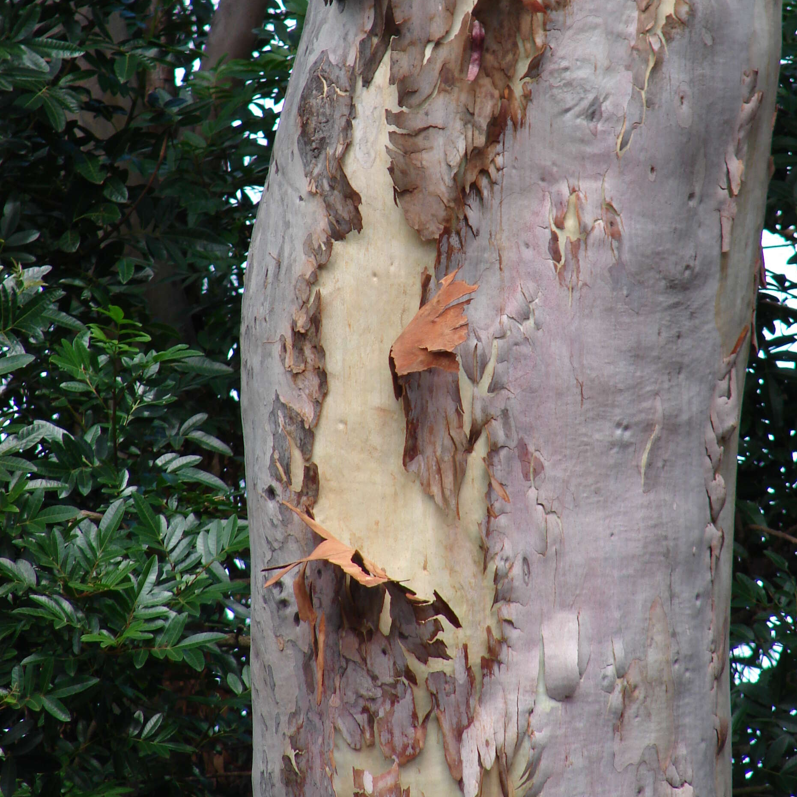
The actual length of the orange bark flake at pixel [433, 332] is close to thirteen centimetres.
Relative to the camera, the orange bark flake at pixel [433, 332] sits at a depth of one hundred fifty-five centimetres.
